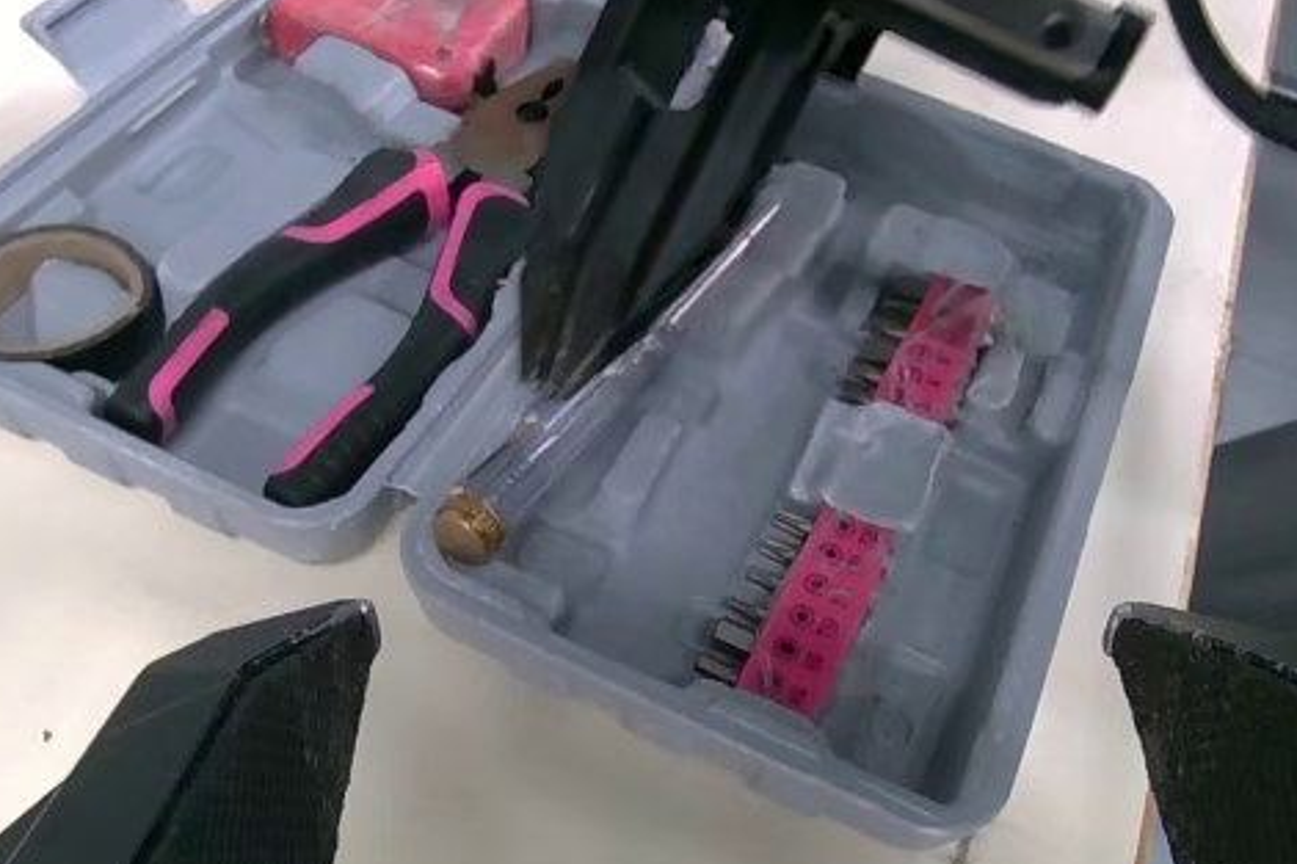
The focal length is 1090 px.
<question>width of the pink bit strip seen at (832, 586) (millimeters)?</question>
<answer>17</answer>
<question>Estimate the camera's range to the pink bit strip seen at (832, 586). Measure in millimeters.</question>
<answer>210</answer>
